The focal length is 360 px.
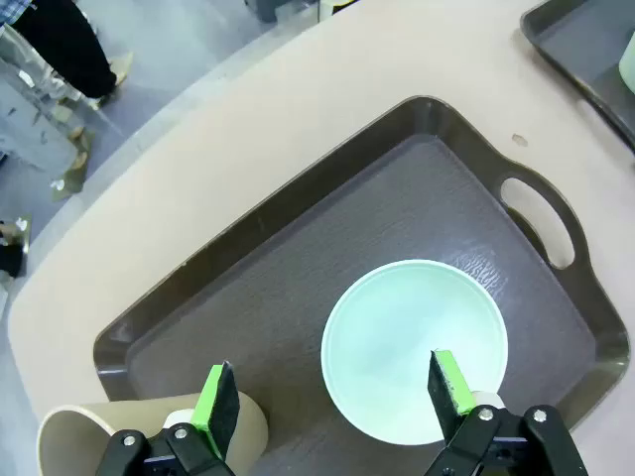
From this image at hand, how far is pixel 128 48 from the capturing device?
176.3 cm

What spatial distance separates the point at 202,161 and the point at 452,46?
27.8 cm

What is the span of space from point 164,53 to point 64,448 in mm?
2043

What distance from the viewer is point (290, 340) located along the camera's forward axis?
0.273 m

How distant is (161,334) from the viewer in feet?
0.975

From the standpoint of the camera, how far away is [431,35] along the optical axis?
12.53 inches

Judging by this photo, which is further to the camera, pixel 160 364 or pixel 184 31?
pixel 184 31

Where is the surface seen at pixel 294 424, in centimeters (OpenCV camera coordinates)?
(-1.8, 14.1, 25.7)

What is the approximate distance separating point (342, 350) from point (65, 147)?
1719 millimetres

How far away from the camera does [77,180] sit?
1.526m

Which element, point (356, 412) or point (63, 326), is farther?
point (63, 326)

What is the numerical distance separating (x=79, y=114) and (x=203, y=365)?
2111mm

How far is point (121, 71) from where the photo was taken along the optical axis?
1.704 meters

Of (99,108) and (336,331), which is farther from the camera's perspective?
(99,108)

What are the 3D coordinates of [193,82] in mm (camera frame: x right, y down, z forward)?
(-591, -777, 1549)

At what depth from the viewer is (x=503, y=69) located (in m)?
0.294

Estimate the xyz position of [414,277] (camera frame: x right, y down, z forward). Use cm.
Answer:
(6.0, 2.0, 21.7)

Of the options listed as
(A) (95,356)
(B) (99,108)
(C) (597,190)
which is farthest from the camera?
(B) (99,108)

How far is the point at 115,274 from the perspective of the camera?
0.323m

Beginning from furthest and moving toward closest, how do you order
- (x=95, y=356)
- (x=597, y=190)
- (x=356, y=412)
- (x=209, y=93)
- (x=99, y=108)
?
1. (x=99, y=108)
2. (x=209, y=93)
3. (x=95, y=356)
4. (x=597, y=190)
5. (x=356, y=412)

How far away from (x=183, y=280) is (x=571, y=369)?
327mm

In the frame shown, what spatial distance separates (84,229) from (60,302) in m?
0.090

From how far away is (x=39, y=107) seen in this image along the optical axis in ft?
3.750
